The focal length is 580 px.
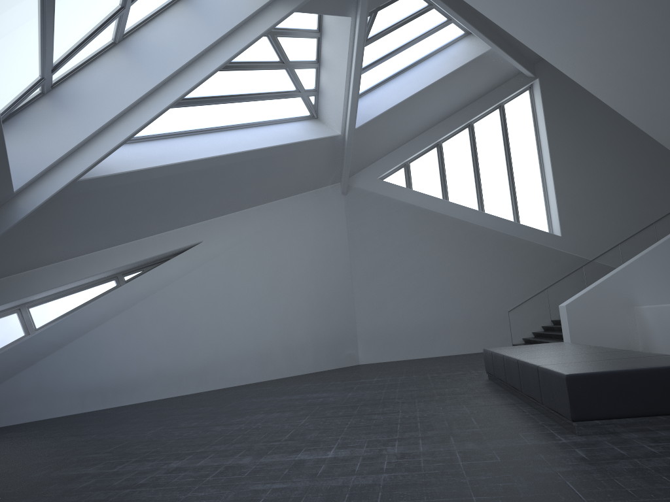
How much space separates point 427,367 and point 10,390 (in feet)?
30.7

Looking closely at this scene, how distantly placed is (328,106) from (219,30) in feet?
20.1

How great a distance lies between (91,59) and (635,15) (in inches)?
369

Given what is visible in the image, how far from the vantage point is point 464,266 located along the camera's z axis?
19617mm

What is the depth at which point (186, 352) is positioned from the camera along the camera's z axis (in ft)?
44.2

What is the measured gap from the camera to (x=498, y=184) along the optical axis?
20.9 meters

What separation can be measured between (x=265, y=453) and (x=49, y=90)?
7783mm

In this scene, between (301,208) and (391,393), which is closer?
(391,393)

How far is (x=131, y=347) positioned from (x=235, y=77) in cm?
684

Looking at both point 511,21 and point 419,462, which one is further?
point 511,21

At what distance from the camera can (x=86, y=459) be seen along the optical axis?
6.43 m

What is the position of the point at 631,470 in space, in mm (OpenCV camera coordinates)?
(2103, 1560, 4112)

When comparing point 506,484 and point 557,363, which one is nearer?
point 506,484

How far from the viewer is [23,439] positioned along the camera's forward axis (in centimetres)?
841

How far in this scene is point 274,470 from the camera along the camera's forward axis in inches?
200

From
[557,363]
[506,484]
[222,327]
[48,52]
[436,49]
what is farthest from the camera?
[436,49]

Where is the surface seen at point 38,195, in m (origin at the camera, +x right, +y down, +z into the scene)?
(-5.21, -0.98, 10.19)

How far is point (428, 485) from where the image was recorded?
165 inches

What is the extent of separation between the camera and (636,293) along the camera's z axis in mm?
13443

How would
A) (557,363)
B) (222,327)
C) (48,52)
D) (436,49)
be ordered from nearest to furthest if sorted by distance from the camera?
(557,363)
(48,52)
(222,327)
(436,49)

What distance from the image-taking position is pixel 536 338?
733 inches

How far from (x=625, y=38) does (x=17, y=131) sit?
10909mm

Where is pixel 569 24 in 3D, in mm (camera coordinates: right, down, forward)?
(4598, -4444, 11373)
